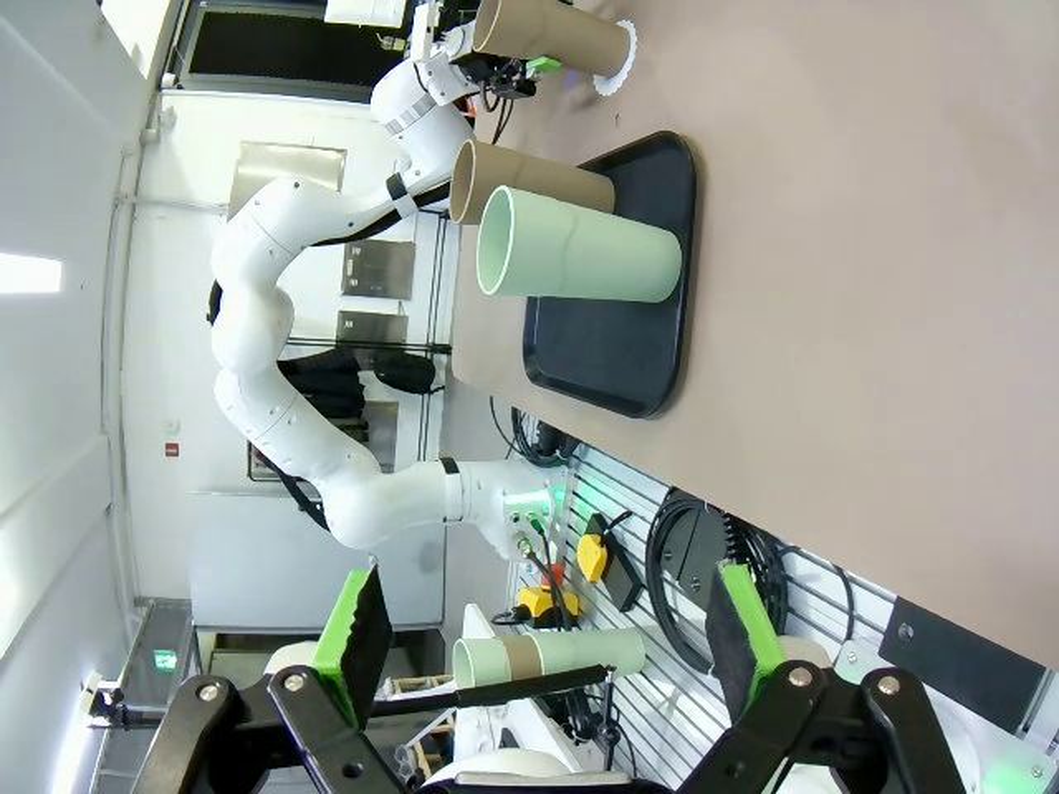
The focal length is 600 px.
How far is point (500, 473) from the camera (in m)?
1.020
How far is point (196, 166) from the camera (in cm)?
363.0
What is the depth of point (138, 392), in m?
3.698
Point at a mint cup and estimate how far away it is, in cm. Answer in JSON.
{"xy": [546, 247], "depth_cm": 43.5}
